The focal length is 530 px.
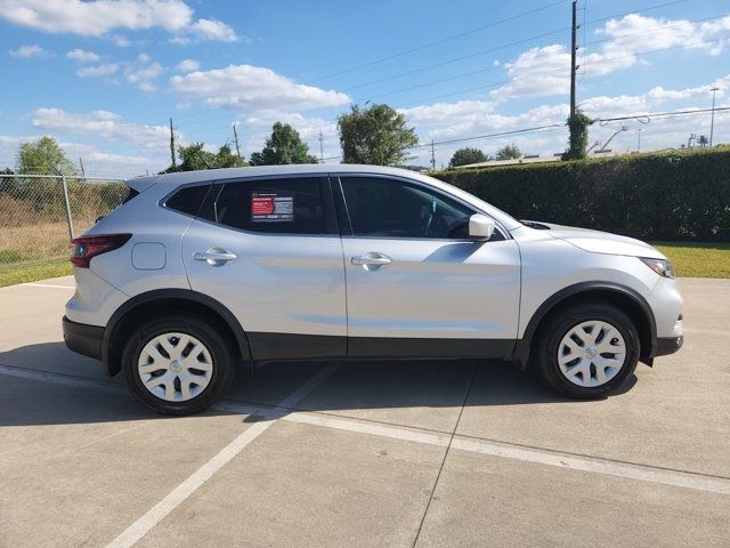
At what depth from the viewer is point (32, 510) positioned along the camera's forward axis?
9.00 ft

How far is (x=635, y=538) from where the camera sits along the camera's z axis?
2445mm

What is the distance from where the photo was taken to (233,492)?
2883mm

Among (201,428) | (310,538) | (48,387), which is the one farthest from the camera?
(48,387)

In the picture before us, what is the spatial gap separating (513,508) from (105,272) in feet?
10.1

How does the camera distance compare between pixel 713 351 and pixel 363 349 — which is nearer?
pixel 363 349

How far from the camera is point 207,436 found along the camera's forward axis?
3545 mm

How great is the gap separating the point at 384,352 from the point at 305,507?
138 centimetres

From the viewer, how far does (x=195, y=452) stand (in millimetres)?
3336

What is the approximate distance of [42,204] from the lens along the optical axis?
13102 mm

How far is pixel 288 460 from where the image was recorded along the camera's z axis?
321cm

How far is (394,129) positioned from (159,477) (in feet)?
142

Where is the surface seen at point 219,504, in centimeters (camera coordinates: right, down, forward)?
(-76, 120, 278)

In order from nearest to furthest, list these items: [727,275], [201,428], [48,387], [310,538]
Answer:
[310,538] < [201,428] < [48,387] < [727,275]

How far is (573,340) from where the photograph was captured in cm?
388

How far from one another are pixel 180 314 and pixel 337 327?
113cm

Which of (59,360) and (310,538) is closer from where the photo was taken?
(310,538)

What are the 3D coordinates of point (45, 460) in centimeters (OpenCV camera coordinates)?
(-196, 114, 327)

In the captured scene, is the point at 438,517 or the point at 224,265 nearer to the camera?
the point at 438,517

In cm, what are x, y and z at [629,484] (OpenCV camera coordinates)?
(142, 114, 288)

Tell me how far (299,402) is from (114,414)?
1.35 meters

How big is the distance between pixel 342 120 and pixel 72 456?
42.7 meters

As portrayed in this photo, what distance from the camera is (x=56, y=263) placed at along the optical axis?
1197cm
